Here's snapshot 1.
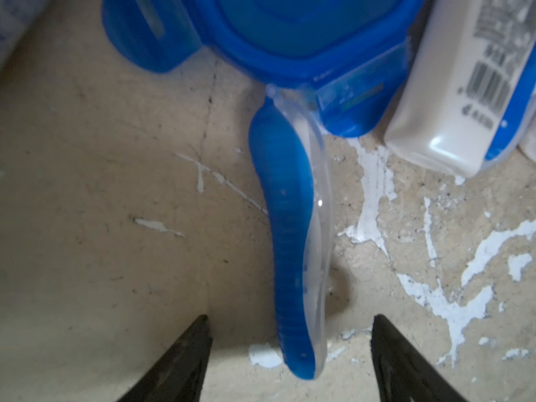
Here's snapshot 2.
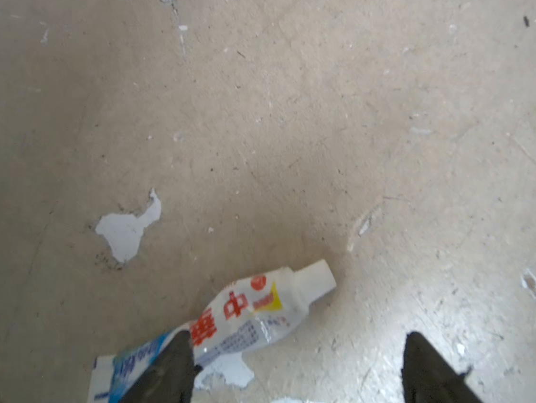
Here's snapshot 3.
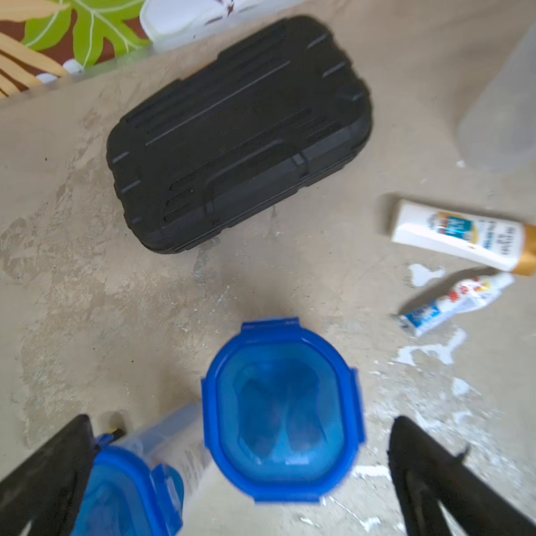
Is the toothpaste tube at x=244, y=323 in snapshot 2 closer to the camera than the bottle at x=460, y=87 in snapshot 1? no
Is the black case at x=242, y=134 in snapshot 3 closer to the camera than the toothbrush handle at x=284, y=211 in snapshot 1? no
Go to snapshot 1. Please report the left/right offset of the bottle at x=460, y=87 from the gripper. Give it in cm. right 5.1 cm
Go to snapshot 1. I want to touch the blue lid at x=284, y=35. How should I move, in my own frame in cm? left 0.2 cm; up 9.9 cm; forward 2.3 cm
